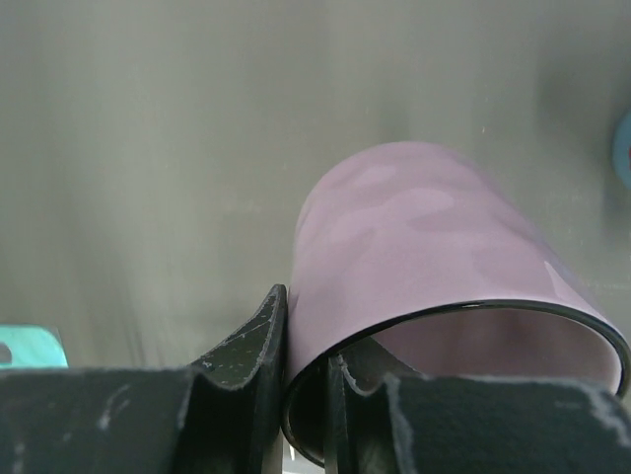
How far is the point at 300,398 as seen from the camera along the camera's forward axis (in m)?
0.100

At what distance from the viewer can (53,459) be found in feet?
0.096

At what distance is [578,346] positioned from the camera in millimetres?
106

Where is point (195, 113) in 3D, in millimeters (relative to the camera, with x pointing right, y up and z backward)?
(-99, 105, -318)

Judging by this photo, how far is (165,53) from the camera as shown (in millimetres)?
314

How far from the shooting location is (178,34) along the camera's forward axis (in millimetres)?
306

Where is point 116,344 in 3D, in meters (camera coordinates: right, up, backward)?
(-0.211, -0.110, -0.408)

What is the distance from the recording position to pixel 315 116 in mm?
290

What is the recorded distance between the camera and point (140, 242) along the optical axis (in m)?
0.366

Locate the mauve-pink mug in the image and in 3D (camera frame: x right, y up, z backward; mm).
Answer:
(414,247), at (23, -2, -89)

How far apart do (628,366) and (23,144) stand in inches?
19.06

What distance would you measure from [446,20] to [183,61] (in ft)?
0.660

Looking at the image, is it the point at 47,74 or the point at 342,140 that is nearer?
the point at 342,140

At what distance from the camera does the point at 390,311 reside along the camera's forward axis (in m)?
0.078

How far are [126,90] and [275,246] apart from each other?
188 mm

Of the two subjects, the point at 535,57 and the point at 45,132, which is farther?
the point at 45,132

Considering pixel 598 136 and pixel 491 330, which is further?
pixel 598 136

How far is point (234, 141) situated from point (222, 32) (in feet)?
0.271
